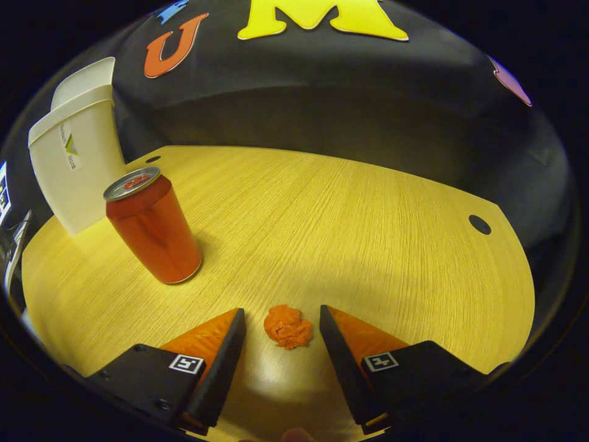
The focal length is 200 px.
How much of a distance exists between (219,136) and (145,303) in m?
0.49

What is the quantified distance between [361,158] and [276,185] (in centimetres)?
22.2

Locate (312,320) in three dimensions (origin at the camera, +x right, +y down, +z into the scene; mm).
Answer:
(16, 92, 141)

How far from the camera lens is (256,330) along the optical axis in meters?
0.13

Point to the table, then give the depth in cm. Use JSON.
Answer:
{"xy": [350, 233], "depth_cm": 22.6}

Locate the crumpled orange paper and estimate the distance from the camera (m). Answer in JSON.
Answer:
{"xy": [288, 327], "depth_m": 0.126}

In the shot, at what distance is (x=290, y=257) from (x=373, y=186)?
0.22 metres

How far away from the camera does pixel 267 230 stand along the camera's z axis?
8.96 inches

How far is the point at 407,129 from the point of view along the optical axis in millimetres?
306

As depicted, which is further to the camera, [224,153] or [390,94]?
[224,153]

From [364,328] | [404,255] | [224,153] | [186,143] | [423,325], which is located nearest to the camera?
[364,328]

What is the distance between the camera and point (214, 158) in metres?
0.42

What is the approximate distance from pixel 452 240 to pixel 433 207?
89 millimetres

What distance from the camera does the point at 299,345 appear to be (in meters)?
0.12

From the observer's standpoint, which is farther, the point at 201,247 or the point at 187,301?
the point at 201,247

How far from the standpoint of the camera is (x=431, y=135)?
0.949 ft

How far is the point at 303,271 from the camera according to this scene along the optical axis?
0.18 metres

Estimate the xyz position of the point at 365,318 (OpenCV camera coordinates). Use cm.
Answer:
(6.2, 9.4, 14.1)

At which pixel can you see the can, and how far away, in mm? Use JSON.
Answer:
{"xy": [153, 228], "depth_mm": 117}

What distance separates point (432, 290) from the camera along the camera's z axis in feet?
0.51

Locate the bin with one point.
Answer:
(76, 159)
